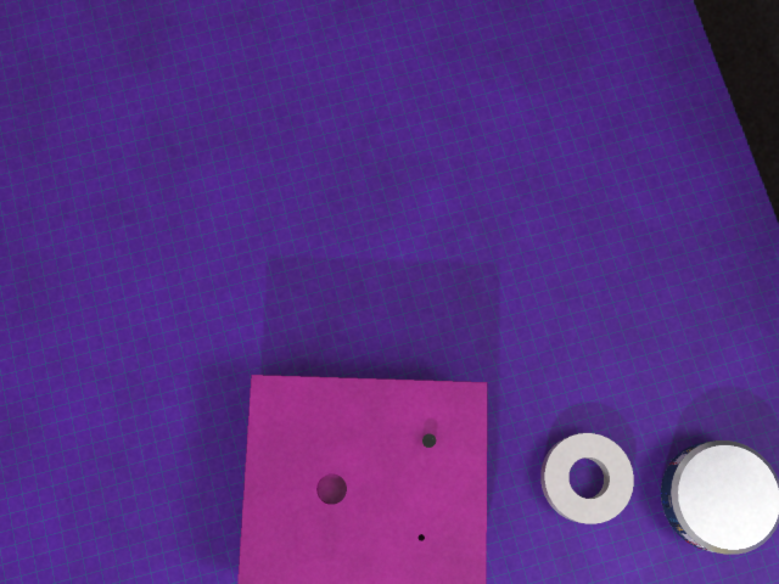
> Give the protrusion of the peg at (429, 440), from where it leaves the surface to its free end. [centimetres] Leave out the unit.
0.8
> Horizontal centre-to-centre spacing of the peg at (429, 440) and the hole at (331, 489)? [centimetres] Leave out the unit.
7.8
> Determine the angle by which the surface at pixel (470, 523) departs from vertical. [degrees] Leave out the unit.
90
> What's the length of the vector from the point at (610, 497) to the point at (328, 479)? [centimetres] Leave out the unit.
22.0
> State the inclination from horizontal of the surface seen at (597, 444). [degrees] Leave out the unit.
0
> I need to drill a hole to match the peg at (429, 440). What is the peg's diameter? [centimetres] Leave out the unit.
1.0
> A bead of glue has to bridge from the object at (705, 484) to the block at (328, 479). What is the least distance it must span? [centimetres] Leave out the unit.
14.5
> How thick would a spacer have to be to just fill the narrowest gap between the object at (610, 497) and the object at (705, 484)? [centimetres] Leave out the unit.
2.6
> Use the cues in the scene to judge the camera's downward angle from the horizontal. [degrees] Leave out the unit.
77
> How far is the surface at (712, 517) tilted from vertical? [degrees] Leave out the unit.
90
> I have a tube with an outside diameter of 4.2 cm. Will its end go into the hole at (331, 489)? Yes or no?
no
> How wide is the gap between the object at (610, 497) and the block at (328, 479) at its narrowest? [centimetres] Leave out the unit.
5.1
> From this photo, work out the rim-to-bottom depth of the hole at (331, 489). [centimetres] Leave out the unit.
1.3
